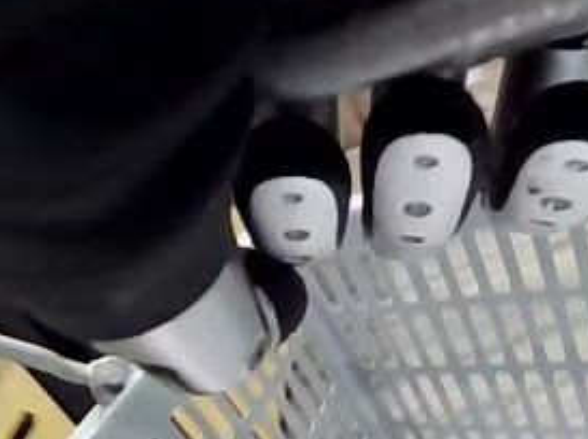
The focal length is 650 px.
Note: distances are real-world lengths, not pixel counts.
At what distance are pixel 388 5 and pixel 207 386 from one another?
6.5 cm

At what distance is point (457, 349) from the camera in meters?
0.315

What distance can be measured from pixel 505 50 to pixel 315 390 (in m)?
0.282

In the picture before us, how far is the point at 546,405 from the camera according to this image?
30.8 cm

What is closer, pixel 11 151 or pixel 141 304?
pixel 11 151

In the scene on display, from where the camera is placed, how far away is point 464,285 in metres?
0.293

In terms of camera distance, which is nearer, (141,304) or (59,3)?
(59,3)

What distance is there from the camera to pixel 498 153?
104 millimetres

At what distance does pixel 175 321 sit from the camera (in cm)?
8.5

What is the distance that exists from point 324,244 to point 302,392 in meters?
0.236

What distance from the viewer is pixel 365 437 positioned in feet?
1.155

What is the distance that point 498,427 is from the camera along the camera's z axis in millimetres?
325

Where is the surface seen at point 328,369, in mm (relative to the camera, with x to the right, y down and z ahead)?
(19, 80, 340)

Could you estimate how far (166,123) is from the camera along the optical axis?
0.061m

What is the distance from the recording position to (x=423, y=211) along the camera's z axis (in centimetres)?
10.1

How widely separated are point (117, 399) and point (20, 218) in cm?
18.5

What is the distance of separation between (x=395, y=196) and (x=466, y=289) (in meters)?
0.210

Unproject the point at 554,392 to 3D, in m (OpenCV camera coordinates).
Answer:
(0.124, 0.082, 0.304)

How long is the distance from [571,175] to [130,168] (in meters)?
0.066

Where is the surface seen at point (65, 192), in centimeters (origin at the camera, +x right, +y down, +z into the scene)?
(-2.1, -0.2, 6.1)
